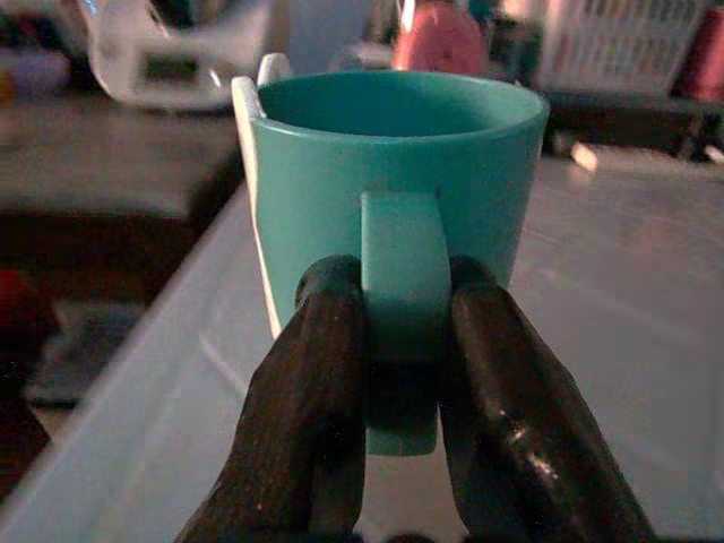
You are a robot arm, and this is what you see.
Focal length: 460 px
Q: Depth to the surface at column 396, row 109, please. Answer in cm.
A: 17.0 centimetres
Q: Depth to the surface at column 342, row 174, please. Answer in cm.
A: 9.1 centimetres
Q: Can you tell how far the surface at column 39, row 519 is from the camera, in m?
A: 0.138 metres
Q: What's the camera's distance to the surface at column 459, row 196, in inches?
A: 3.7 inches
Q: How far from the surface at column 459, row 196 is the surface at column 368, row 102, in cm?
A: 8.7 centimetres
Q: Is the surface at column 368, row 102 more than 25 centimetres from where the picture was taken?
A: No
